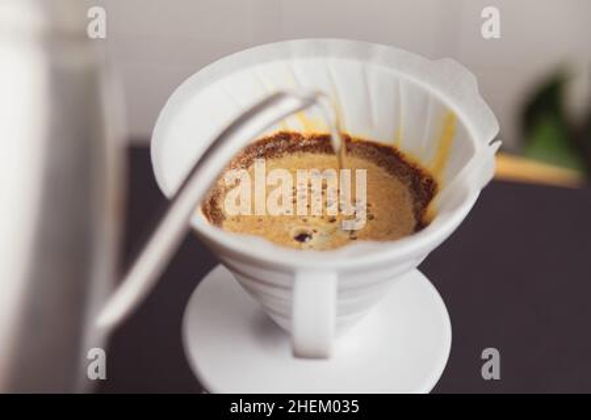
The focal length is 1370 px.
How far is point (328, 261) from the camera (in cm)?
43.6
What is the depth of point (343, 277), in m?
0.45
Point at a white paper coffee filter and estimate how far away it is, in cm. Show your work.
Location: (357, 100)
Edges: (171, 97), (494, 118)
Span in the image = √((494 − 171)² + (118 − 97)²) = 324 px
Physical span ≈ 11.8 cm
Distance from the camera = focal length × physical span ÷ span in the image = 1370 × 11.8 ÷ 324 = 49.9 cm
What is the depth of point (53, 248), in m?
0.40
